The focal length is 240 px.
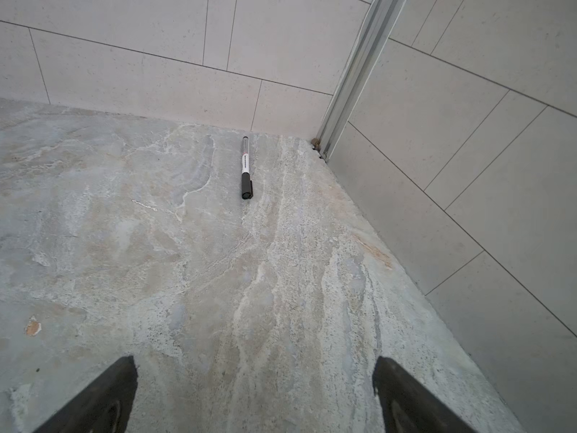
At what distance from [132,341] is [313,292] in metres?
0.149

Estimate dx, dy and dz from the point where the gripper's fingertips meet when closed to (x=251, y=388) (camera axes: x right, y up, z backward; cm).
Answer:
(-1.1, -5.1, -6.2)

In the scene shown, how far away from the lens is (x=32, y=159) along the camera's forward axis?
0.740 feet

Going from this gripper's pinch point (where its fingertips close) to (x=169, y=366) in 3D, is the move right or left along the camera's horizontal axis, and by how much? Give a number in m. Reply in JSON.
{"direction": "left", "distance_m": 0.063}

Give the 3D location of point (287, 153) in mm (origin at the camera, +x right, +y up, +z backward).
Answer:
(-4, 99, -421)

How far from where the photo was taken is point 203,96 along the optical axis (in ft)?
1.246

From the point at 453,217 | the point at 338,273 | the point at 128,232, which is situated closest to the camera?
the point at 128,232

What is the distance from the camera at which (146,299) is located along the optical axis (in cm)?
16.8

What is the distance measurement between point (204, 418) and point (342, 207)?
277 millimetres

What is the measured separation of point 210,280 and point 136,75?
1.041 ft

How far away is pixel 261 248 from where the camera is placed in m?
0.243

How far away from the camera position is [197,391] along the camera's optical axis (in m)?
0.140

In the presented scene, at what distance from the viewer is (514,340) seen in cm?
26.1

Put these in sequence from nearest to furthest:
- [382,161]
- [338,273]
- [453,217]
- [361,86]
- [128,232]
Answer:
[128,232] → [338,273] → [453,217] → [382,161] → [361,86]

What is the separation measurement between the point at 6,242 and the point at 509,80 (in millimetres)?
469

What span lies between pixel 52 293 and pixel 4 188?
0.128 m

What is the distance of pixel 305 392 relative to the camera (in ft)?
0.537

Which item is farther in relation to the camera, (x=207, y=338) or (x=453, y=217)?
(x=453, y=217)

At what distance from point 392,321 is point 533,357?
13.2 cm

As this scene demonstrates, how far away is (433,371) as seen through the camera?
0.213 m

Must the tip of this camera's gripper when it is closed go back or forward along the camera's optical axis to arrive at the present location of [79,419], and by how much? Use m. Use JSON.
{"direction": "back", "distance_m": 0.036}

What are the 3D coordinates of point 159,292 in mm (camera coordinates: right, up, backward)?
(-101, -55, -175)

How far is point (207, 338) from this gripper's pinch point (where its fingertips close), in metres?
0.090

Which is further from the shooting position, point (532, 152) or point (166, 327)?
point (532, 152)

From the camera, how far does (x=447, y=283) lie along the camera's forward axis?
315 millimetres

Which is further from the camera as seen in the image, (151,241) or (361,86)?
(361,86)

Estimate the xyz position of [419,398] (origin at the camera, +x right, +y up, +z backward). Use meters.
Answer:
(0.037, -0.049, -0.073)
